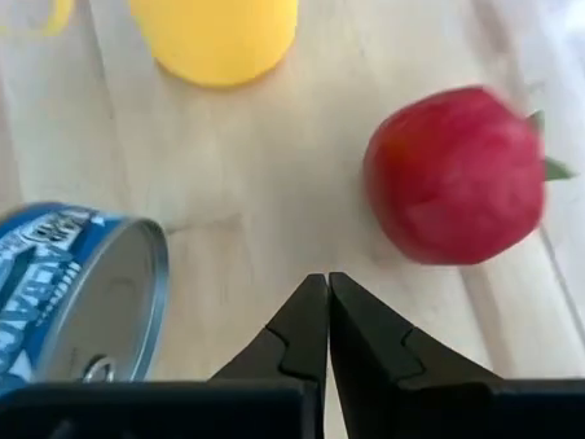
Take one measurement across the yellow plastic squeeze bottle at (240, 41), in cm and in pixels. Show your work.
True size ≈ 6.3 cm
Edge pixels: (148, 41), (293, 41)
Apparent size = 293 − 148 = 145 px
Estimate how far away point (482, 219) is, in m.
0.138
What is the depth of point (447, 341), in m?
0.183
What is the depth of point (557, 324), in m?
0.186
